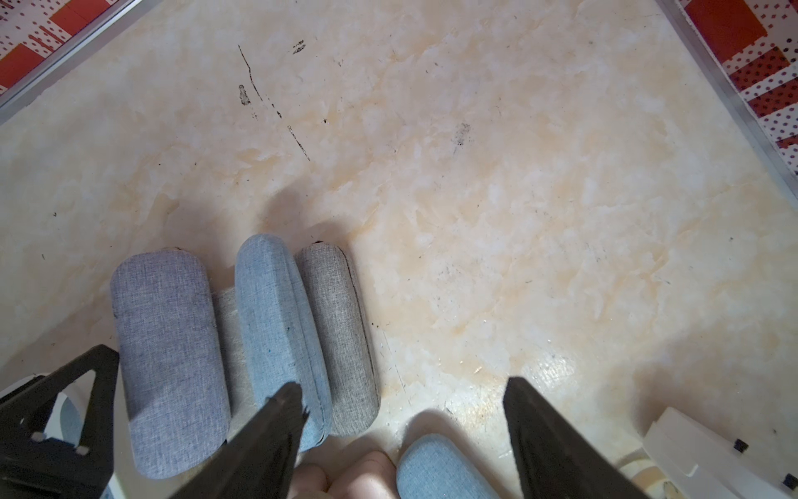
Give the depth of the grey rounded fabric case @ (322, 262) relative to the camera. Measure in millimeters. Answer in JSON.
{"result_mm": 250}
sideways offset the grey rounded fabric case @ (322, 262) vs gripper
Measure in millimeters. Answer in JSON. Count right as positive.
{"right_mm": -72}
